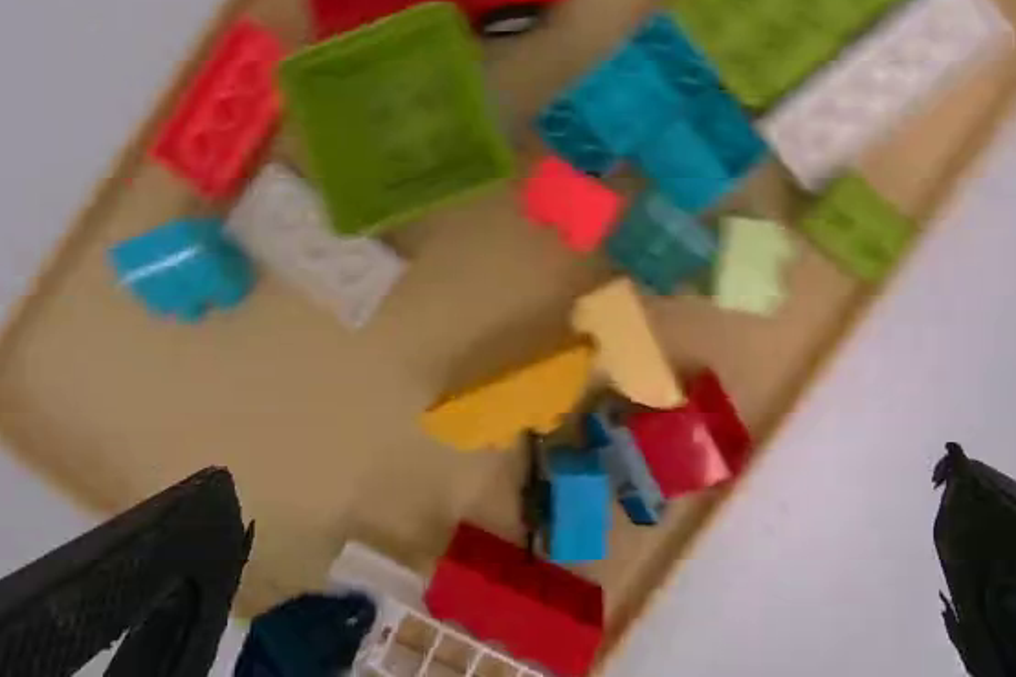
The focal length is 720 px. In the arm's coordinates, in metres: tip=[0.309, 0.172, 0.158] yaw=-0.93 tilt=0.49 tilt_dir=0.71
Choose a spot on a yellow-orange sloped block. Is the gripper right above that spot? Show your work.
Yellow-orange sloped block: pixel (512, 400)
Going straight down, the gripper lands at: (605, 357)
Offset right in the picture: about -0.032 m
Offset up in the picture: about -0.015 m
Picture right, in the arm's axes = (cos(yaw), sin(yaw)) = (cos(-0.93), sin(-0.93)) = (0.598, -0.802)
Picture up, in the arm's axes = (-sin(yaw), cos(yaw)) = (0.802, 0.598)
Move = offset right * picture right + offset up * picture up = -0.032 * (0.598, -0.802) + (-0.015) * (0.802, 0.598) = (-0.031, 0.017) m
Goal = tip + move = (0.309, 0.172) + (-0.031, 0.017) = (0.278, 0.189) m
Distance to move = sqrt((-0.031)^2 + 0.017^2) = 0.035 m
Lined up (within 0.02 m)? 0.035 >= 0.02, so no
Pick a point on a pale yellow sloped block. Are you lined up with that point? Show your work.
Pale yellow sloped block: pixel (626, 344)
Going straight down, the gripper lands at: (605, 357)
Offset right in the picture: about 0.007 m
Offset up in the picture: about 0.005 m
Picture right, in the arm's axes = (cos(yaw), sin(yaw)) = (cos(-0.93), sin(-0.93)) = (0.598, -0.802)
Picture up, in the arm's axes = (-sin(yaw), cos(yaw)) = (0.802, 0.598)
Move = offset right * picture right + offset up * picture up = 0.007 * (0.598, -0.802) + 0.005 * (0.802, 0.598) = (0.008, -0.003) m
Goal = tip + move = (0.309, 0.172) + (0.008, -0.003) = (0.317, 0.169) m
Distance to move = sqrt(0.008^2 + (-0.003)^2) = 0.009 m
Lined up (within 0.02 m)? 0.009 < 0.02, so yes
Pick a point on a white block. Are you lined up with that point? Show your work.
White block: pixel (888, 72)
Going straight down, the gripper lands at: (605, 357)
Offset right in the picture: about 0.103 m
Offset up in the picture: about 0.101 m
Picture right, in the arm's axes = (cos(yaw), sin(yaw)) = (cos(-0.93), sin(-0.93)) = (0.598, -0.802)
Picture up, in the arm's axes = (-sin(yaw), cos(yaw)) = (0.802, 0.598)
Move = offset right * picture right + offset up * picture up = 0.103 * (0.598, -0.802) + 0.101 * (0.802, 0.598) = (0.143, -0.022) m
Goal = tip + move = (0.309, 0.172) + (0.143, -0.022) = (0.452, 0.150) m
Distance to move = sqrt(0.143^2 + (-0.022)^2) = 0.145 m
Lined up (within 0.02 m)? 0.145 >= 0.02, so no
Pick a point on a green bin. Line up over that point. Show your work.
Green bin: pixel (393, 118)
Going straight down, the gripper lands at: (605, 357)
Offset right in the picture: about -0.071 m
Offset up in the picture: about 0.082 m
Picture right, in the arm's axes = (cos(yaw), sin(yaw)) = (cos(-0.93), sin(-0.93)) = (0.598, -0.802)
Picture up, in the arm's axes = (-sin(yaw), cos(yaw)) = (0.802, 0.598)
Move = offset right * picture right + offset up * picture up = -0.071 * (0.598, -0.802) + 0.082 * (0.802, 0.598) = (0.023, 0.106) m
Goal = tip + move = (0.309, 0.172) + (0.023, 0.106) = (0.332, 0.278) m
Distance to move = sqrt(0.023^2 + 0.106^2) = 0.108 m
Already lined up (within 0.02 m)? 0.108 >= 0.02, so no
